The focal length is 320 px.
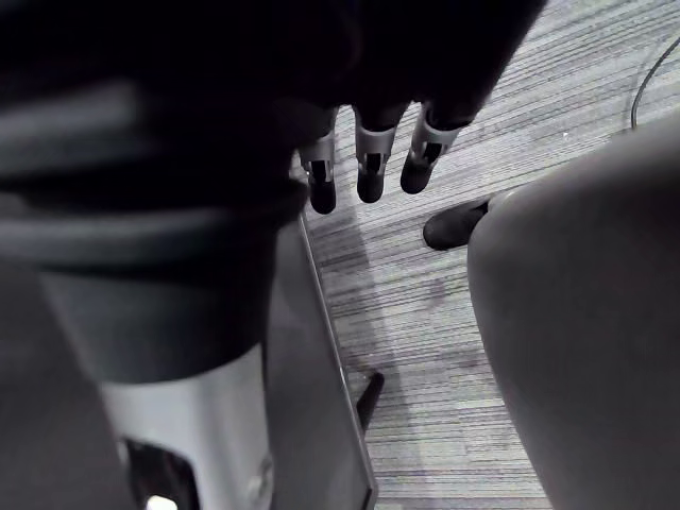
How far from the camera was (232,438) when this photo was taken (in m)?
0.07

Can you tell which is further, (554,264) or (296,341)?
(296,341)

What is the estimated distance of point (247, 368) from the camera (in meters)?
0.07

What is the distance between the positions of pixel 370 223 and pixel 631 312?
1.893ft

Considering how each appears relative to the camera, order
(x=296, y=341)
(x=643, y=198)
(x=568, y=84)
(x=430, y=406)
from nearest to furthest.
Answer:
(x=643, y=198), (x=296, y=341), (x=568, y=84), (x=430, y=406)

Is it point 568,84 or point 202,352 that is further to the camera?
point 568,84

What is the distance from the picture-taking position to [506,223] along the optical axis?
0.559 ft

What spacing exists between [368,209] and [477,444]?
0.52m

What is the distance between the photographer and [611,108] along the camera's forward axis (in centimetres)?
53.1

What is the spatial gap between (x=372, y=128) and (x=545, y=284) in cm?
10.6

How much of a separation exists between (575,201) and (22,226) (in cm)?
17.0

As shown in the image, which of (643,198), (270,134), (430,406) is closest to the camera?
(270,134)

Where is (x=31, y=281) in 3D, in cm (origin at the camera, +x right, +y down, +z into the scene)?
(-17.4, 0.8, 18.6)

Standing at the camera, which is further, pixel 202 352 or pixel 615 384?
pixel 615 384

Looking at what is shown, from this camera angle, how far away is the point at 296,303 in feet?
1.27

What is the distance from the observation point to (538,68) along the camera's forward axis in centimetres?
55.4

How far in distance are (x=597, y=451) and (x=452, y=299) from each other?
528 mm

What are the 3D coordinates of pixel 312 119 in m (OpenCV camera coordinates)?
(-0.003, -0.029, 0.062)

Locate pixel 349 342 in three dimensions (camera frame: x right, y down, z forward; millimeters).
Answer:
(41, 168, 717)

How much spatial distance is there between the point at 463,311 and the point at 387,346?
0.17m

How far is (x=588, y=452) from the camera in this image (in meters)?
0.13

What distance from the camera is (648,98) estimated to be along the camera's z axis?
1.686 feet

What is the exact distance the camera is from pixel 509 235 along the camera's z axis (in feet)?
0.54
